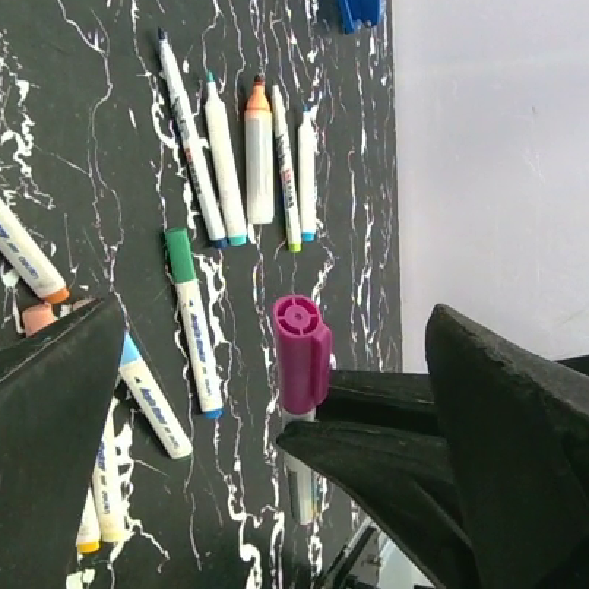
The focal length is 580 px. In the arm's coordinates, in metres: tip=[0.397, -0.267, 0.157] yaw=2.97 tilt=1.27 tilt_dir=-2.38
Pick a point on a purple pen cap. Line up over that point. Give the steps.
Purple pen cap: pixel (303, 333)
Spot straight below the gripper: (270, 315)
Offset right in the image ≈ -0.008 m (measured parallel to the ground, though from here the point appears right of the landing spot)
Offset up in the image ≈ -0.002 m
Image right, in the arm's axes = (cos(yaw), sin(yaw)) = (cos(2.97), sin(2.97)) = (-0.985, 0.171)
Image up, in the arm's axes = (-sin(yaw), cos(yaw)) = (-0.171, -0.985)
Move = offset right * image right + offset up * image up = -0.008 * (-0.985, 0.171) + (-0.002) * (-0.171, -0.985) = (0.008, 0.001) m
Goal = tip + move = (0.397, -0.267) + (0.008, 0.001) = (0.405, -0.266) m
Distance to move = sqrt(0.008^2 + 0.001^2) = 0.008 m
Lined up to begin with (within 0.02 m)? 0.008 < 0.02, so yes
